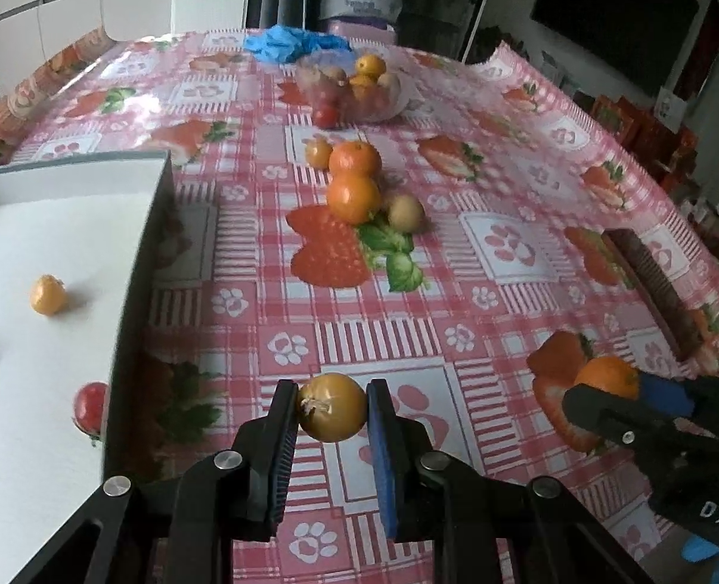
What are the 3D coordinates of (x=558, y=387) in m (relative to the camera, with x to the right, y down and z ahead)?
(0.125, 0.059, 0.201)

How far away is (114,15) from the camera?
2.761 feet

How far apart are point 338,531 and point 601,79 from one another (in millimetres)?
3103

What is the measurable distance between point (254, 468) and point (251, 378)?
9.6 centimetres

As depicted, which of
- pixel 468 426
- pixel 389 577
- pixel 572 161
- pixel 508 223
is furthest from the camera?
pixel 572 161

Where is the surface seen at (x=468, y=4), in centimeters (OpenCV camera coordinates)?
(58.6, -145.9, 139.2)

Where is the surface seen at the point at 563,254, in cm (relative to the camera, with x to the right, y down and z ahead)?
(18.1, -3.3, 29.0)

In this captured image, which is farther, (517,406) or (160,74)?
(160,74)

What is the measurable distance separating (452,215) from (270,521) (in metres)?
0.258

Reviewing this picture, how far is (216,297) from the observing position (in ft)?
0.615

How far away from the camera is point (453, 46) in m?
1.574

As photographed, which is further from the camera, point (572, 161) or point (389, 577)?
point (572, 161)

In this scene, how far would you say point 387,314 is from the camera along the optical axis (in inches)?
8.12

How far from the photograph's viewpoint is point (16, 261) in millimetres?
159

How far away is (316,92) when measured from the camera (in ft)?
1.025

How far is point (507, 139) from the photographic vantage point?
1.389ft

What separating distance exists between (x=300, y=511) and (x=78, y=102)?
0.471 m

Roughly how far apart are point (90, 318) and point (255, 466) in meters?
0.145

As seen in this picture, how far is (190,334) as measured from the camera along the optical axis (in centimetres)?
17.0

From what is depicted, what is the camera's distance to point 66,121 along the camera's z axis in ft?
0.883

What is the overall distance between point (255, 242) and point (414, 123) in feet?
0.840

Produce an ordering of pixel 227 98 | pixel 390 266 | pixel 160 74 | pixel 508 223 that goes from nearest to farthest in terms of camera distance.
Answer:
1. pixel 390 266
2. pixel 508 223
3. pixel 227 98
4. pixel 160 74
